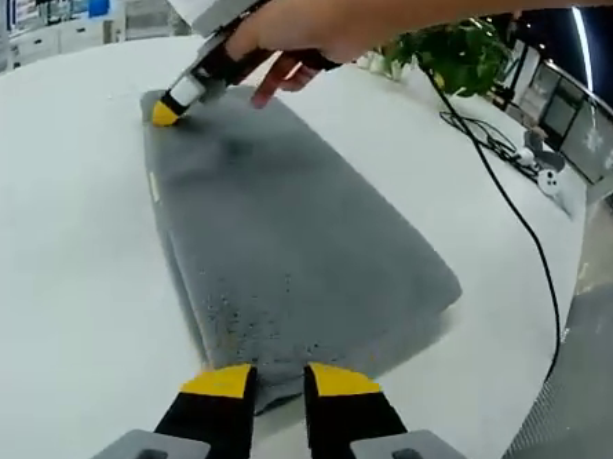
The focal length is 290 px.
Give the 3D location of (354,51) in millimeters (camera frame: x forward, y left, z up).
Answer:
(187, -37, 132)

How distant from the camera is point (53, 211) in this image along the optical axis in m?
0.170

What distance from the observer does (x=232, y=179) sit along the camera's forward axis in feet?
0.708

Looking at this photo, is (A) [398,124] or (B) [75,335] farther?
(A) [398,124]

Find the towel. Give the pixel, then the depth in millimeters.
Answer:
(288, 244), 178 millimeters

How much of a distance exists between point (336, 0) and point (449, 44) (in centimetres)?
63.1

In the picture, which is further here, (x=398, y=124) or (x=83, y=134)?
(x=398, y=124)

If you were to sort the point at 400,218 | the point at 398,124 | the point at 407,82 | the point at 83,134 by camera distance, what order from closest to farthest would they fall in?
the point at 400,218, the point at 83,134, the point at 398,124, the point at 407,82

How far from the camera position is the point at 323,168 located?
0.815ft

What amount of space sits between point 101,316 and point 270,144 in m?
0.204

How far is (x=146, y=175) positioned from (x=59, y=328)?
152 millimetres

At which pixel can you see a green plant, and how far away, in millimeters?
(469, 50), 546 millimeters

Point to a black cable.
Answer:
[515,211]

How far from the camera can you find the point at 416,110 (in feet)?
1.944

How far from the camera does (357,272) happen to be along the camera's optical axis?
6.73 inches

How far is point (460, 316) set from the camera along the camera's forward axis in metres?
0.198

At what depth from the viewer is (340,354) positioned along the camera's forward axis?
0.433ft

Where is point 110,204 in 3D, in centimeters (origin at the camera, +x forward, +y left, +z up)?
(19.3, 15.4, 2.0)

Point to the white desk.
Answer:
(13, 269)

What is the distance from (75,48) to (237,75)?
8.473ft

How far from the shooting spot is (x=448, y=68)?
58.5 centimetres
